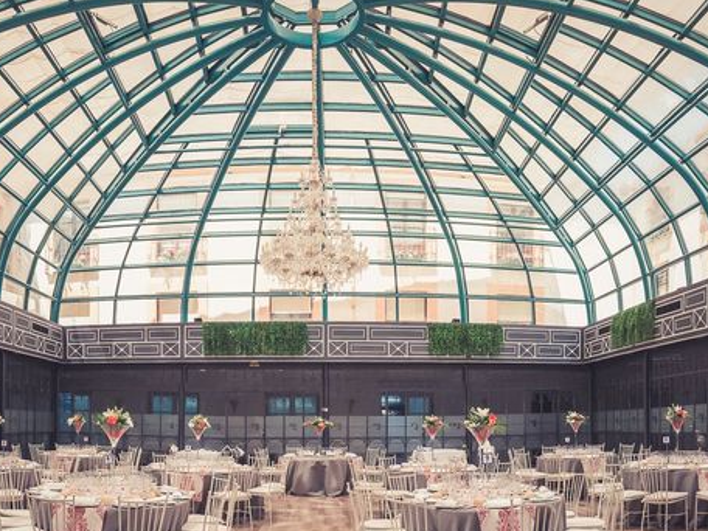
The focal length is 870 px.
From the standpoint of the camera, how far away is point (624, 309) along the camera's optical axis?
782 inches

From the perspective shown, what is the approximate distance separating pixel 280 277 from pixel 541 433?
1356 cm

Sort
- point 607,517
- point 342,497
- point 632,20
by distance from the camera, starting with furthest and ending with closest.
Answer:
1. point 342,497
2. point 632,20
3. point 607,517

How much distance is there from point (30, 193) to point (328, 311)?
775 cm

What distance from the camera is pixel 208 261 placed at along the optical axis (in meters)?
22.2

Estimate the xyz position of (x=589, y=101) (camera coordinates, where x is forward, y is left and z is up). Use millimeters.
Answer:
(15238, -4056, 2828)

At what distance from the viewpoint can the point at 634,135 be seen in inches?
645

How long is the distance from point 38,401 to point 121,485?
14144mm

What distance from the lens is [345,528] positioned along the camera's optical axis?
1269cm

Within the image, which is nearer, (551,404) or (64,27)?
(64,27)

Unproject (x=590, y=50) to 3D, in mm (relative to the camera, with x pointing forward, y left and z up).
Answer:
(14917, -3996, 3634)

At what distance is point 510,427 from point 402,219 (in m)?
6.04

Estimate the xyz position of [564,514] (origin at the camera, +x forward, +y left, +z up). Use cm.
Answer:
(880, -210, -249)

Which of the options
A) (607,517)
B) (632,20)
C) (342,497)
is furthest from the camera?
(342,497)

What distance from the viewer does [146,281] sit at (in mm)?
22300

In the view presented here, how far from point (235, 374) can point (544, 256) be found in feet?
28.0

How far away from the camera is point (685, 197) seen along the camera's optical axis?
688 inches

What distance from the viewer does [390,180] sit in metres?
21.7

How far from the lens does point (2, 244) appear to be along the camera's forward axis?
1877 centimetres

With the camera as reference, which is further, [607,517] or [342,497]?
[342,497]

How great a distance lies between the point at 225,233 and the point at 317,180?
37.2 feet

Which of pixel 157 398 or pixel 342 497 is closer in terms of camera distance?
pixel 342 497

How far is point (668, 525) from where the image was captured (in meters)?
12.6
